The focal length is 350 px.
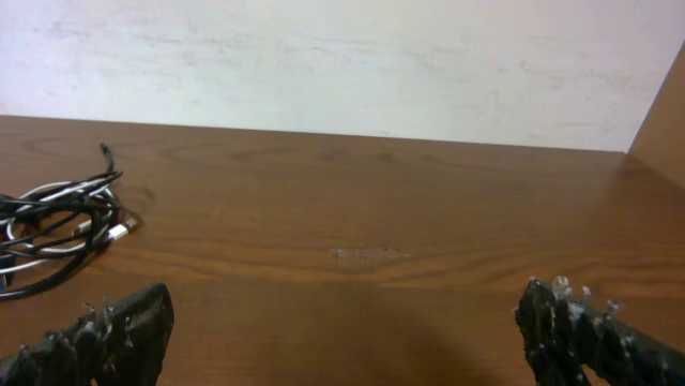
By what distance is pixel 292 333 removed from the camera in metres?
0.28

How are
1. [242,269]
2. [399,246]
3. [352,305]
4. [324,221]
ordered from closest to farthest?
[352,305], [242,269], [399,246], [324,221]

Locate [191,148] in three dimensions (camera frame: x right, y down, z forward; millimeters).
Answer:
(-236, -68, 551)

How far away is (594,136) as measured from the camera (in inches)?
23.73

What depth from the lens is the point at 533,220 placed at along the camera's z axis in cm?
43.6

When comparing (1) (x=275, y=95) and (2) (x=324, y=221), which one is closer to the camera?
(2) (x=324, y=221)

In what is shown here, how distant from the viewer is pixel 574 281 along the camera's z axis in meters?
0.35

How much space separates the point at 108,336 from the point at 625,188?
2.175 feet

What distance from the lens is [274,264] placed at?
0.34 meters

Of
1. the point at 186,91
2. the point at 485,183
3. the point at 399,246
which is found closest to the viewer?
the point at 399,246

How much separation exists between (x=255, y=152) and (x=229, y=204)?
5.82 inches

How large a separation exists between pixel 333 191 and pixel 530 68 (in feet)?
1.20

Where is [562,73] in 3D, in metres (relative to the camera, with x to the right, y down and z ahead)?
(0.351, -0.186, 0.541)

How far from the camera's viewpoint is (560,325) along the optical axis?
79 millimetres

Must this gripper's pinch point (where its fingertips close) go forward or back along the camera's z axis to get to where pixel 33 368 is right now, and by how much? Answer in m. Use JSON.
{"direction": "back", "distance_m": 0.037}

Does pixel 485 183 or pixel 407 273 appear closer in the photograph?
pixel 407 273

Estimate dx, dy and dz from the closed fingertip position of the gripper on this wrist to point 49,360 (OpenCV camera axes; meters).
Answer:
(-0.050, -0.006, -0.035)

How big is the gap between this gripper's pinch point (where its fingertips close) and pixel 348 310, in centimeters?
21.8

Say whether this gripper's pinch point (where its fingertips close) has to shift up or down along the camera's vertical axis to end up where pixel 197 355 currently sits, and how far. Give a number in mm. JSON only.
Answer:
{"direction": "down", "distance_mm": 88}

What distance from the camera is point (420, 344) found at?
0.28m

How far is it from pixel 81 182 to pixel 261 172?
212mm

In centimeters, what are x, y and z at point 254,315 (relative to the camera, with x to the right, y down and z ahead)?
(-7.2, 10.4, 29.1)

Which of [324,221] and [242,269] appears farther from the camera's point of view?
[324,221]

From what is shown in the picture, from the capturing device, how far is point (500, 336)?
287mm

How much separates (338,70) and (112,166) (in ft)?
1.17

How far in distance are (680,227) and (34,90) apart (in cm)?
96.6

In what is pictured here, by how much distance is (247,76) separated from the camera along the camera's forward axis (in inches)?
21.41
